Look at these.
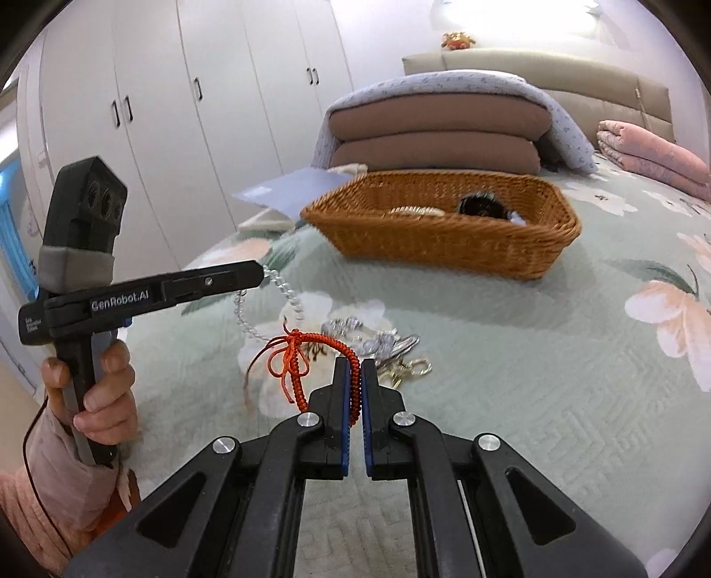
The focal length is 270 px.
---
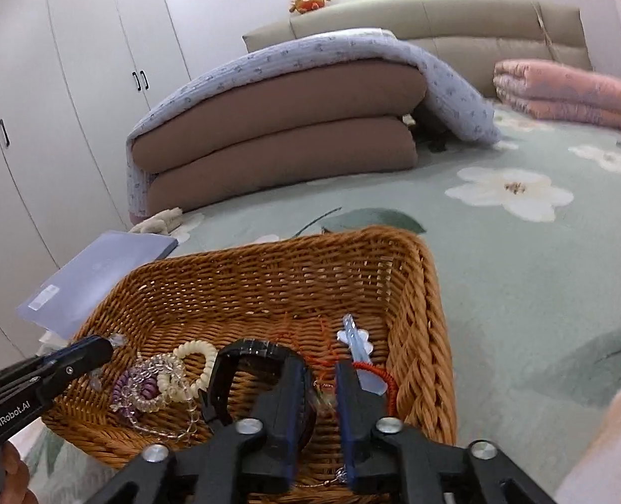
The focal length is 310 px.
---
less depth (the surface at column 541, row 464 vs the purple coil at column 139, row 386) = surface at column 541, row 464
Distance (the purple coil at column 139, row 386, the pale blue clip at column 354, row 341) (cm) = 15.8
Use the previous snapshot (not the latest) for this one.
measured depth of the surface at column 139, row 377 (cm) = 21.7
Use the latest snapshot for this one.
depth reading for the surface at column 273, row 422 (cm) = 7.6
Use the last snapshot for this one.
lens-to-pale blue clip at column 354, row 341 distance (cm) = 19.3
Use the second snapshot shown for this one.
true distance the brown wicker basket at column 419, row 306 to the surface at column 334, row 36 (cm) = 52.6
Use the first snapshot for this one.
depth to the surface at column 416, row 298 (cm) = 23.5
